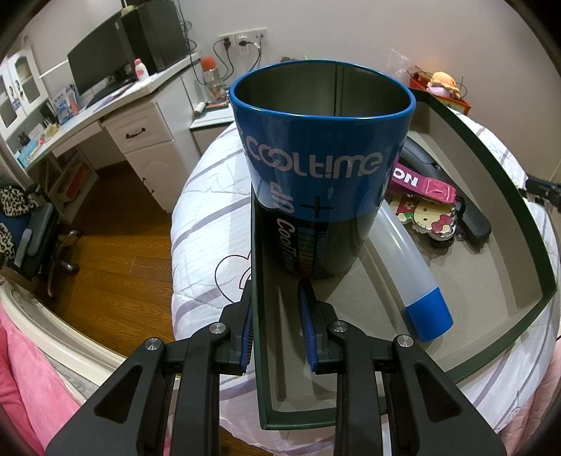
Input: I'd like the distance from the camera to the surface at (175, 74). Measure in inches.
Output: 26.7
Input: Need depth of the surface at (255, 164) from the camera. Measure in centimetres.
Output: 7.3
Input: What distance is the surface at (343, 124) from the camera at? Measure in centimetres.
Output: 4.6
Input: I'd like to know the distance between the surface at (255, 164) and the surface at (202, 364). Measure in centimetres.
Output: 7.1
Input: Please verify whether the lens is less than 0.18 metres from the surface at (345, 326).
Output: Yes
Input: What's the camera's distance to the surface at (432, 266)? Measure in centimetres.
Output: 13.2
